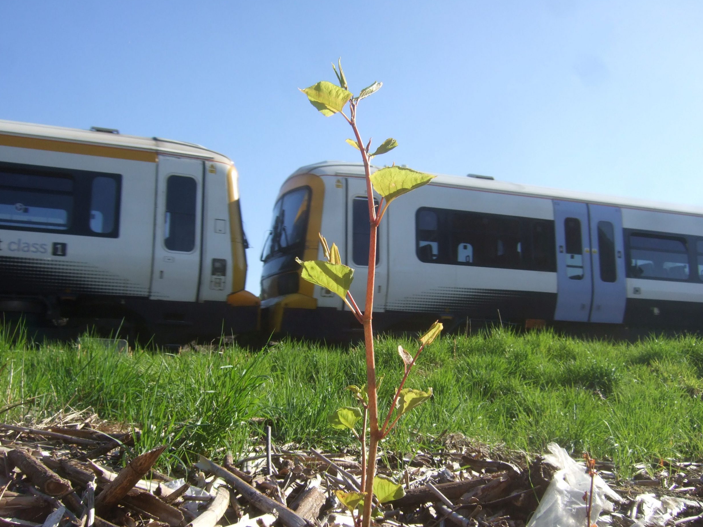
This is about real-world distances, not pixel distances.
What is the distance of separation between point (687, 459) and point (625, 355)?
2.92 metres

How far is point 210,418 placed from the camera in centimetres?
210

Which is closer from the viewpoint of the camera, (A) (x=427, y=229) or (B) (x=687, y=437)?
(B) (x=687, y=437)

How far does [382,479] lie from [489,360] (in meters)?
3.44

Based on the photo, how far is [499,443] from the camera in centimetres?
263

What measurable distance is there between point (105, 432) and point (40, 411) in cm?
43

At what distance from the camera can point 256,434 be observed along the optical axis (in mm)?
2390

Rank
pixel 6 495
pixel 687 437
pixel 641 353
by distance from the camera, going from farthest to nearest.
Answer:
pixel 641 353 → pixel 687 437 → pixel 6 495

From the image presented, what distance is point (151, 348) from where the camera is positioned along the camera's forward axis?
21.0 ft

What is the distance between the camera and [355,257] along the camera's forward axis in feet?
25.9

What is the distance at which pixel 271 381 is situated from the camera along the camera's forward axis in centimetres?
295

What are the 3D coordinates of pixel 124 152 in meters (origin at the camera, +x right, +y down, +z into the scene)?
(-2.95, -1.44, 7.16)

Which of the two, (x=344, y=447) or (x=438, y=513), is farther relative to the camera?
(x=344, y=447)

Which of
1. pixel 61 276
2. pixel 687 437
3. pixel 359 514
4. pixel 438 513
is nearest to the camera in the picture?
pixel 359 514

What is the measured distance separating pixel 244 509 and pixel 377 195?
6.30 meters

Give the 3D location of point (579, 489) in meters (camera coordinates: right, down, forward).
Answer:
(0.75, 0.75, 1.81)

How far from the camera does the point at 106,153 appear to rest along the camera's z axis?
7.08m

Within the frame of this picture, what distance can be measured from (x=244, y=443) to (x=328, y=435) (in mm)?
441

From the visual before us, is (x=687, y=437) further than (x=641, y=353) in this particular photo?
No

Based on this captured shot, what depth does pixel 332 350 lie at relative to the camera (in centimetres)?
474

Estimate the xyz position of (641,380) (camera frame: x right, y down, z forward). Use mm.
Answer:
(2378, 960, 4494)

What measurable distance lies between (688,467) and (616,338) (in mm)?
7456

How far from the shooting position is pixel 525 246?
29.4ft
